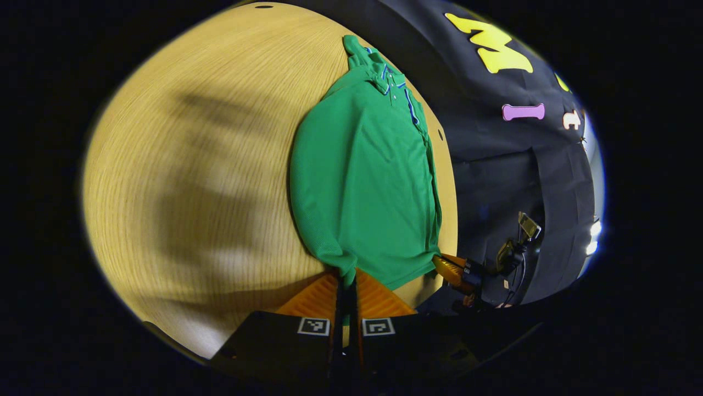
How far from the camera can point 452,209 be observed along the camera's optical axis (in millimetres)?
521

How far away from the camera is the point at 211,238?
6.7 cm

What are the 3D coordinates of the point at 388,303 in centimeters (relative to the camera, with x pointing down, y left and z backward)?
(6.9, -2.2, -8.5)

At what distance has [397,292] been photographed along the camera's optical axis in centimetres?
20.1

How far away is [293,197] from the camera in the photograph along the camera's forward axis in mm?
107

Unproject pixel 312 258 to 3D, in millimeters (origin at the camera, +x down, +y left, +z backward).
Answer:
(47, 27, -116)

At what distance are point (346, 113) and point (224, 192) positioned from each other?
0.137 m

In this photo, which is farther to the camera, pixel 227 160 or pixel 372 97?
pixel 372 97

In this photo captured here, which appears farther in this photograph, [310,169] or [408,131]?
[408,131]

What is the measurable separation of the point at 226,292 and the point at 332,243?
0.267 ft

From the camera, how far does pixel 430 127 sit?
0.472 meters

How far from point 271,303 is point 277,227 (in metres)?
0.058

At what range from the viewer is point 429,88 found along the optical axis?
47.8cm

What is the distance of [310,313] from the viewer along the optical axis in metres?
0.073

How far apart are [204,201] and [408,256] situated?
0.228 metres

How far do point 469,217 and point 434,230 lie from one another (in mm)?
874

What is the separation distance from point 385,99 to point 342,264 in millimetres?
269

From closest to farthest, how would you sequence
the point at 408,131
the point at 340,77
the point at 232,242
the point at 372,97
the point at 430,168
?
the point at 232,242 → the point at 340,77 → the point at 372,97 → the point at 408,131 → the point at 430,168

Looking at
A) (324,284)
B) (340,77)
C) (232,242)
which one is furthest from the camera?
(340,77)

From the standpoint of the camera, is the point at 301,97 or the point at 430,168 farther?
the point at 430,168

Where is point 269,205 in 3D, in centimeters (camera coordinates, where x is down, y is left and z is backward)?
(0.3, 4.8, -9.7)

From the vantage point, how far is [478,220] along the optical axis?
89.8 cm

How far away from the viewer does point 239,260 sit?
7.7cm
